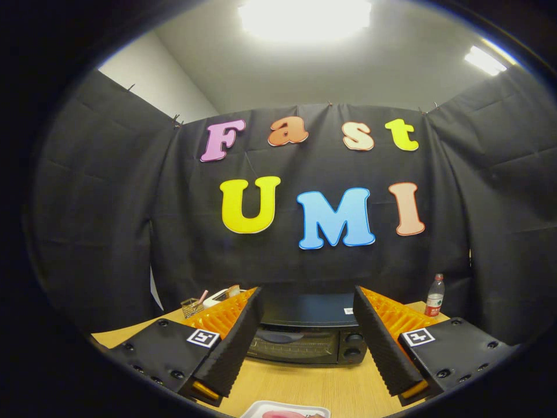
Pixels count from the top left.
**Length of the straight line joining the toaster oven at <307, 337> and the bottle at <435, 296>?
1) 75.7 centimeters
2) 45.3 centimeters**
2

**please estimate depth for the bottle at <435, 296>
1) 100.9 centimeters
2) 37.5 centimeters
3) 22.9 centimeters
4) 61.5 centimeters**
2

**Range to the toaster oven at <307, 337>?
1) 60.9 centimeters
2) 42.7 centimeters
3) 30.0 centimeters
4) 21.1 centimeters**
3

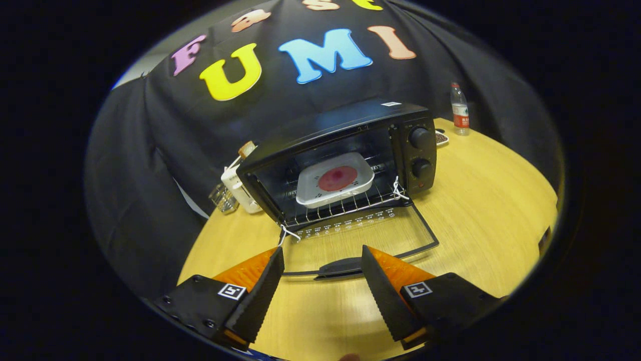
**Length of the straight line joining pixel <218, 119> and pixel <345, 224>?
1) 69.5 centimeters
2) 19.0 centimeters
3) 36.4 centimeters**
1

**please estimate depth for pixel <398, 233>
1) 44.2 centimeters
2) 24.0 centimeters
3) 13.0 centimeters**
2

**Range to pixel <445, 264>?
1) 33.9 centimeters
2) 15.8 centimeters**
2

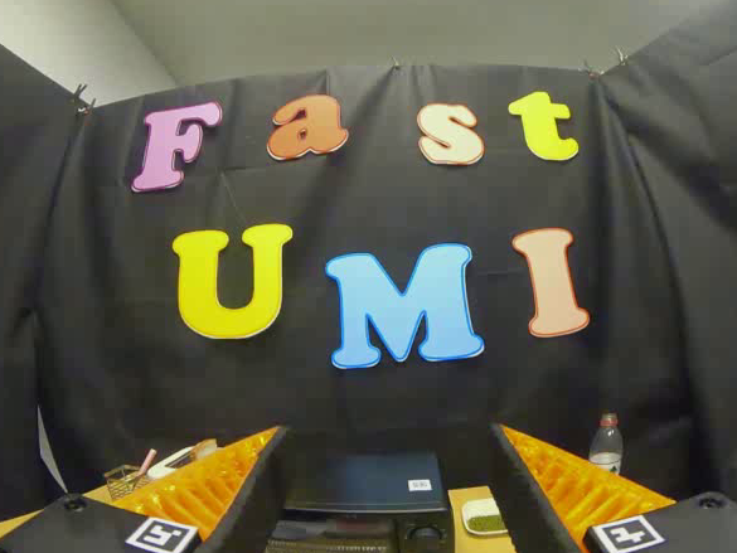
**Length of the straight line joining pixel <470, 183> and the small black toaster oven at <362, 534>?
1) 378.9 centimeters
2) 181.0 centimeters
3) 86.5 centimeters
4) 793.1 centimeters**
3

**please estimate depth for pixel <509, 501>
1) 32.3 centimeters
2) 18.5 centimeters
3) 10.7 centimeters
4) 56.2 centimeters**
3

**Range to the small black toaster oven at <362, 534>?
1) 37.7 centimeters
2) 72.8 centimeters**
1

